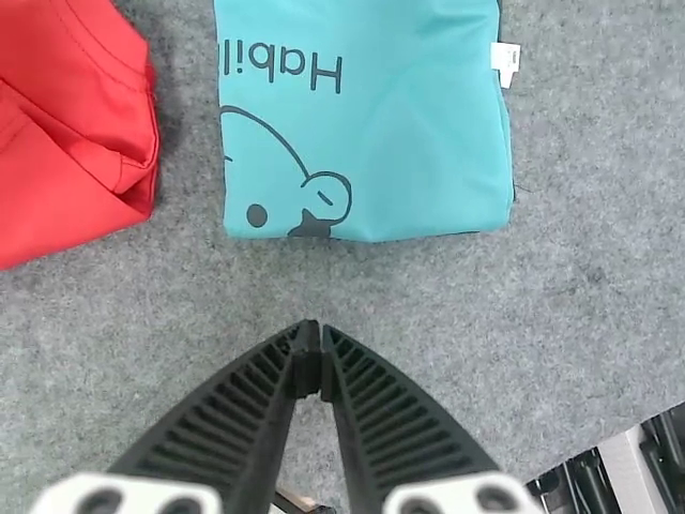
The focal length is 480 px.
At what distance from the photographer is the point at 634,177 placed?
32.0 centimetres

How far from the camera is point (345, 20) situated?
0.250 meters

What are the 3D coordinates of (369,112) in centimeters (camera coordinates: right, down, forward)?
(0.9, -7.5, 25.0)

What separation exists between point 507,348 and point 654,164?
0.161m

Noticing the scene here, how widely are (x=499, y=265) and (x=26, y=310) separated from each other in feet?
0.862

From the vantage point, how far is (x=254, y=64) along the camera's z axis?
23.6cm

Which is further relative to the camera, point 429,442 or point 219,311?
point 219,311

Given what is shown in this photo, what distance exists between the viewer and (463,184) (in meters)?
0.241

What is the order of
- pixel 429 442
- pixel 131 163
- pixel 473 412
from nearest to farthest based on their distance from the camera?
pixel 429 442, pixel 131 163, pixel 473 412

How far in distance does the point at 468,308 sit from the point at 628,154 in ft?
0.497

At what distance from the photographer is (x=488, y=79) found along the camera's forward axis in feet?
0.794

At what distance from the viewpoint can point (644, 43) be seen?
32.4 cm

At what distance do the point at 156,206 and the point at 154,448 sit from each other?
0.651ft

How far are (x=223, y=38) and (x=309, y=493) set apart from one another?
0.244 meters

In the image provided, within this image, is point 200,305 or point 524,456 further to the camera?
point 524,456

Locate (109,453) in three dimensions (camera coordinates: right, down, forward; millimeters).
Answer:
(-126, 101, 250)

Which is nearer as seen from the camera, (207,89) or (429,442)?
(429,442)

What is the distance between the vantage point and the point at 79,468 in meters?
0.247

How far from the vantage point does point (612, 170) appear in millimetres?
317

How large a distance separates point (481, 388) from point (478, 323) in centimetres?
3.9

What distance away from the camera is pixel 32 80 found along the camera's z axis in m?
0.227

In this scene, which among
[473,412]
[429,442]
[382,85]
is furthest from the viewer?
[473,412]

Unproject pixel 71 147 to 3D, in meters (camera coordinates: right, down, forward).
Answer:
(-0.132, -0.052, 0.226)
